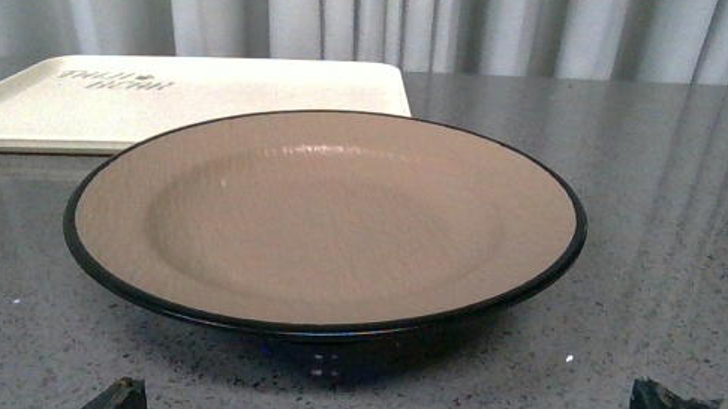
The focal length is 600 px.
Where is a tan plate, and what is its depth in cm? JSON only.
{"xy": [294, 225], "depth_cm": 30.0}
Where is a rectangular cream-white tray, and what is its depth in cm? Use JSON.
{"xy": [75, 105], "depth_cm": 54.3}
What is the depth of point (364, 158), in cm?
34.2
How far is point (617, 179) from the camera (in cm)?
41.9
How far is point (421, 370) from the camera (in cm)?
23.7
